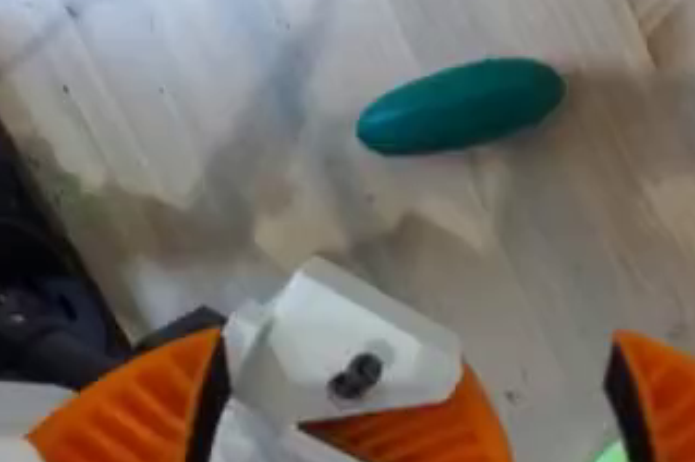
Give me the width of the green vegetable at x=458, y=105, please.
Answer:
The estimated width of the green vegetable at x=458, y=105 is 3.3 centimetres.
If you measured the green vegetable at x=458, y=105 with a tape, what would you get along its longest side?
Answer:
The longest visible dimension of the green vegetable at x=458, y=105 is 9.0 centimetres.
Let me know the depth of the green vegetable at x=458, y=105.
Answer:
Seen from the camera, the green vegetable at x=458, y=105 lies at a depth of 32.7 centimetres.
